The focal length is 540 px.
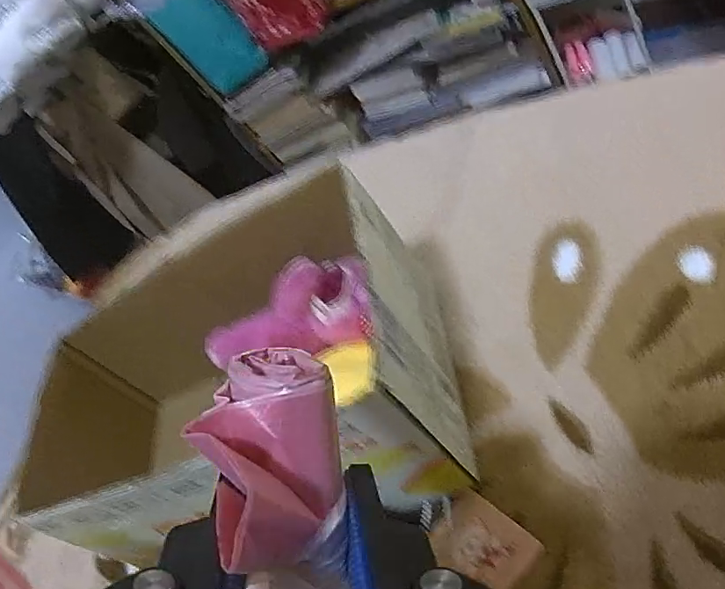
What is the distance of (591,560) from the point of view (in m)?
0.199

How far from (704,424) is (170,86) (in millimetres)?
1306

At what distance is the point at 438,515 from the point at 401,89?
3.300 feet

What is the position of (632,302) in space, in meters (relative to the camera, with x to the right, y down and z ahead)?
(0.143, 0.002, 0.261)

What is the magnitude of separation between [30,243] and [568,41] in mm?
1365

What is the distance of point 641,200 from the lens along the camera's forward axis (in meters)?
0.299

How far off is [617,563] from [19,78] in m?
1.037

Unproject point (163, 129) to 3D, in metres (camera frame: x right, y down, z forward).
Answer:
(-0.471, -0.410, 1.214)

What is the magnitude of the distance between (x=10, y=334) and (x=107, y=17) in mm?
824

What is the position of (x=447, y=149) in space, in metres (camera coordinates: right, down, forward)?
(0.074, -0.123, 0.447)

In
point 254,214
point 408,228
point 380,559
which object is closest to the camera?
point 380,559

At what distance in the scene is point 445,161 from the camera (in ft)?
1.431

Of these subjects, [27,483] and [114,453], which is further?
[114,453]

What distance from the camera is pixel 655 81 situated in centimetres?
36.4

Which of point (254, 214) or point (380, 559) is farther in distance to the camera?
point (254, 214)

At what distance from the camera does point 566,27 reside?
987 mm

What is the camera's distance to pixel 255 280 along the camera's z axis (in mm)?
325

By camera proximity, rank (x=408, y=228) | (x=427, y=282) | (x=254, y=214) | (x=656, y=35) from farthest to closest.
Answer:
(x=656, y=35) → (x=408, y=228) → (x=427, y=282) → (x=254, y=214)

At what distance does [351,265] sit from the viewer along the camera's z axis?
0.307 metres

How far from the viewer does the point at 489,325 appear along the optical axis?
30.8 cm

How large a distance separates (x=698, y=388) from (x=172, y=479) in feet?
0.789

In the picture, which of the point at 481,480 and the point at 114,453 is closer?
the point at 481,480

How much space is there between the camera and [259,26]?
94.4 centimetres
